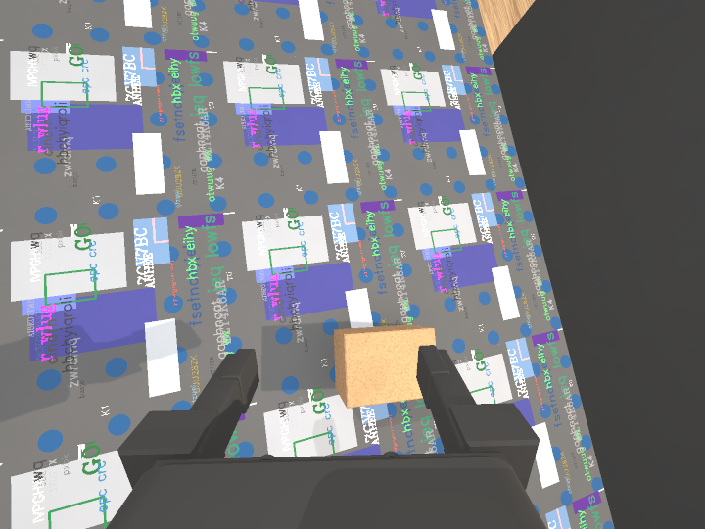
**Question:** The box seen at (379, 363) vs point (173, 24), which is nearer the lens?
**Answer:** The box seen at (379, 363).

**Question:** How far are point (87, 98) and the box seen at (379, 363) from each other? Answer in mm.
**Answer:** 317 mm.

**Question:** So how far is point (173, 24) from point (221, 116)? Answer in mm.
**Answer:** 98 mm.

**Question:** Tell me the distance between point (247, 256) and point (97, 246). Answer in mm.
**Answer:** 109 mm.

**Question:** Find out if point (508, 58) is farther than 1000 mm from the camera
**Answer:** No.

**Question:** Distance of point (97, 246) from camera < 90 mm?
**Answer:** No.

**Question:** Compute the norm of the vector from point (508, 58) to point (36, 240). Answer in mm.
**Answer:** 886 mm.

